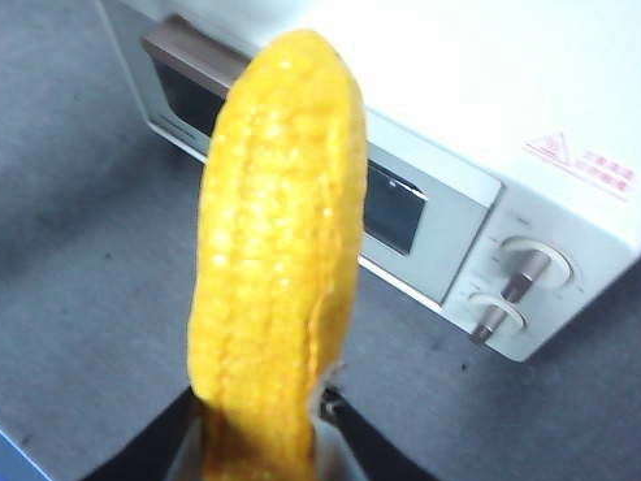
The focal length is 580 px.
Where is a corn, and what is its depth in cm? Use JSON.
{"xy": [278, 280], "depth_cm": 10.7}
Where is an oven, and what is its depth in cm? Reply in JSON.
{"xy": [563, 95], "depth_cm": 27.9}
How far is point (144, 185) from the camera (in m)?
0.521
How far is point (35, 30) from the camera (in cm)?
60.6
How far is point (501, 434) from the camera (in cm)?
41.6
